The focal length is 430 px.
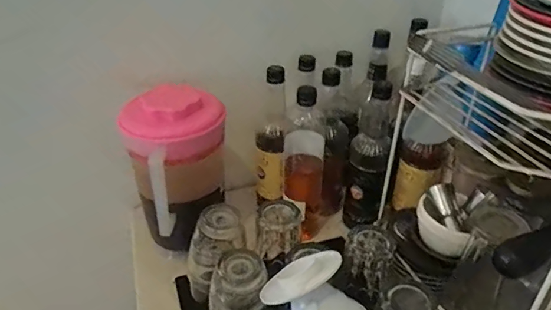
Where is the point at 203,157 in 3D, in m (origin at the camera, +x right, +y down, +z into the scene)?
(-0.101, 0.003, 0.604)

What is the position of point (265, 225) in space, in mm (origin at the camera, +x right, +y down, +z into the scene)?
(-14, 99, 605)

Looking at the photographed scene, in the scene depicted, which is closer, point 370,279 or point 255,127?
point 370,279

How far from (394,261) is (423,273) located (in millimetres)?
44

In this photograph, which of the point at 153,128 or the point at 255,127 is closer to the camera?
the point at 153,128

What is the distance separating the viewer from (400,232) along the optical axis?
24.71 inches

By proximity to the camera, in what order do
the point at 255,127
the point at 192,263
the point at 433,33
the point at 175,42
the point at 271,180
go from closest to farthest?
the point at 433,33 → the point at 192,263 → the point at 175,42 → the point at 271,180 → the point at 255,127

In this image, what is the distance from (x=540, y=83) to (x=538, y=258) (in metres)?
0.202

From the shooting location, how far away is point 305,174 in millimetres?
713

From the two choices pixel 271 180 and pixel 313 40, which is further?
pixel 313 40

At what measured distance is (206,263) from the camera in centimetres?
60.1

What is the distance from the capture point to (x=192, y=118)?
24.11 inches

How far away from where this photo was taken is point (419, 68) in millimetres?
705

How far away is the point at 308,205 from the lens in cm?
74.8

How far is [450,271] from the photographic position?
0.556m

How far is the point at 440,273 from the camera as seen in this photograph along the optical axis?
0.565 meters

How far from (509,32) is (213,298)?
474 millimetres

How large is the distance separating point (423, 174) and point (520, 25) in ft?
0.948

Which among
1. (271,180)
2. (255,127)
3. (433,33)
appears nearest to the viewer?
(433,33)

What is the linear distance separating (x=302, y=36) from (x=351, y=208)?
0.397m

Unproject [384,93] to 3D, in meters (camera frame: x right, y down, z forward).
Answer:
(0.168, -0.095, 0.664)

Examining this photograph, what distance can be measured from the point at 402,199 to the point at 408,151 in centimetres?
8.8

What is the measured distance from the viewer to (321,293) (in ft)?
1.497
